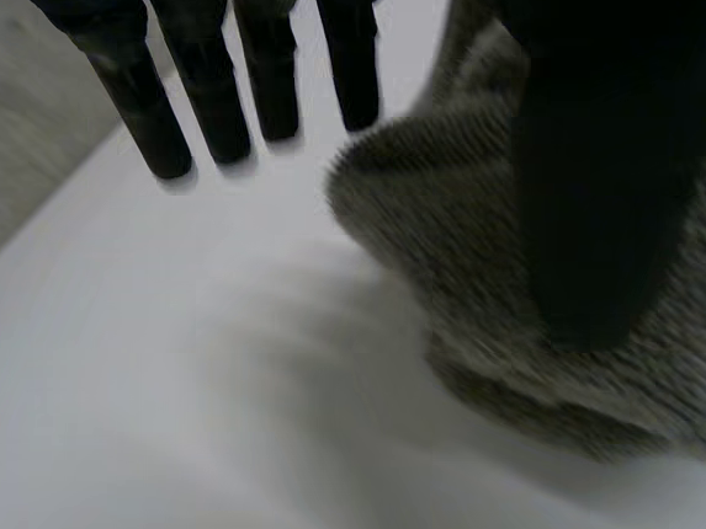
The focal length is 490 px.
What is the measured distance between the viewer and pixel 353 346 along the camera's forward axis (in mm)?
267

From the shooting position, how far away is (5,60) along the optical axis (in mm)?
538

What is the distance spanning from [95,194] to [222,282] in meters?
0.28

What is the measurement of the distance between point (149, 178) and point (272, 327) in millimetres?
273

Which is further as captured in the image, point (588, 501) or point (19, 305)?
point (19, 305)

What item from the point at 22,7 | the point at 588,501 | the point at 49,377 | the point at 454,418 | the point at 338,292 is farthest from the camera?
the point at 22,7

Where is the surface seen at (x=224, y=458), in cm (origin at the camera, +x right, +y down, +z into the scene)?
(-6.8, 10.3, 25.7)

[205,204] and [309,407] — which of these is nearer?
[309,407]

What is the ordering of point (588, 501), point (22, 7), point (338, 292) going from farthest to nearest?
point (22, 7)
point (338, 292)
point (588, 501)

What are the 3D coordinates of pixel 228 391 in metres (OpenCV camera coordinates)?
(-0.072, 0.074, 0.281)

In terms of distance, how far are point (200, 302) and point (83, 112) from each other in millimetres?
419

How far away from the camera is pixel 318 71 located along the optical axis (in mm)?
447

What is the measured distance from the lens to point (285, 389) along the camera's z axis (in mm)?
267

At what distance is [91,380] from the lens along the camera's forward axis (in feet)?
1.09

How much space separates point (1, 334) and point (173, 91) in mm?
354

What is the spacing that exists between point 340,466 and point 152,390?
0.14 m

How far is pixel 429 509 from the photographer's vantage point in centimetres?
20.6

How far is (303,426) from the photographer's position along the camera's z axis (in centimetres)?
25.0

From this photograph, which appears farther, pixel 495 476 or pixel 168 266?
pixel 168 266

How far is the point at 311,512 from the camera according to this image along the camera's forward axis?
0.23m

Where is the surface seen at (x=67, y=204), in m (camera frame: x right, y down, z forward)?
(-0.326, -0.068, 0.548)

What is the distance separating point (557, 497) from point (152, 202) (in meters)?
0.40

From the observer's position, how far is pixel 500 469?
8.06 inches
